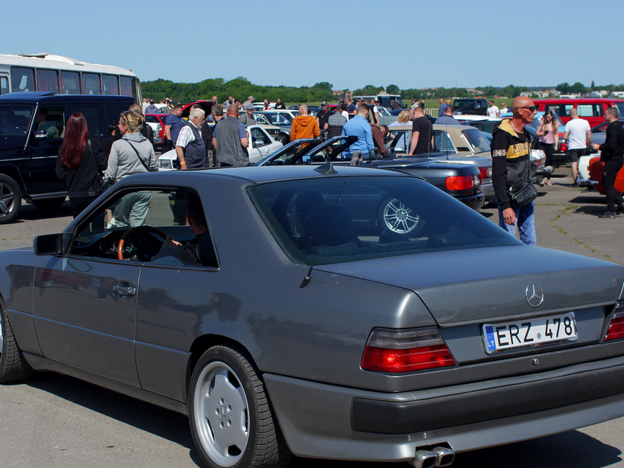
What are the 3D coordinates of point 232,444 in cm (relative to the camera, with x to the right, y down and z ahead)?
(-37, 98, 404)

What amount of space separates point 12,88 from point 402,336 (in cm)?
1842

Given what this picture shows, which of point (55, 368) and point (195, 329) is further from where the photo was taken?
point (55, 368)

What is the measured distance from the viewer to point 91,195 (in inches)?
428

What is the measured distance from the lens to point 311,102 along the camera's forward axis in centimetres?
7549

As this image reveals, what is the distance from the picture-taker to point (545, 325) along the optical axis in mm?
3679

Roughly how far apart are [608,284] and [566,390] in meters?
0.54

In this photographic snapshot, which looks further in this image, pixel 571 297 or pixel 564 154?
pixel 564 154

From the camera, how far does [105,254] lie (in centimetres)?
519

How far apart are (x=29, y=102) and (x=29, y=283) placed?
10239 mm

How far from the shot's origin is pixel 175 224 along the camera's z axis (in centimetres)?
545

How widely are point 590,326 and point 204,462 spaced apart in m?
1.90

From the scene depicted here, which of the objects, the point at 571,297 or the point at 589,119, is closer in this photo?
the point at 571,297

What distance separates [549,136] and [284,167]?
1769 centimetres

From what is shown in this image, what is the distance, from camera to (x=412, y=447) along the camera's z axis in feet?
11.2

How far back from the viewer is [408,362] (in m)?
3.40

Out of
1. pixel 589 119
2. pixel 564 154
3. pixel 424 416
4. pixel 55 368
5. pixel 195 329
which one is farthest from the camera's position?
pixel 589 119

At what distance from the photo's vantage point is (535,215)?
15.7m

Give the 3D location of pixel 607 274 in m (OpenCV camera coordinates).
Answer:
(1.33, 0.18, 3.92)

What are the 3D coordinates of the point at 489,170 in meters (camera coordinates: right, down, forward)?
(2.98, -1.06, 14.63)

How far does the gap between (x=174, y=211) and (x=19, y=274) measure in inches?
50.1

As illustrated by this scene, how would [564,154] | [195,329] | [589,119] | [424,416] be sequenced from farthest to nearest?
1. [589,119]
2. [564,154]
3. [195,329]
4. [424,416]

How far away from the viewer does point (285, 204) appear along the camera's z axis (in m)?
4.25
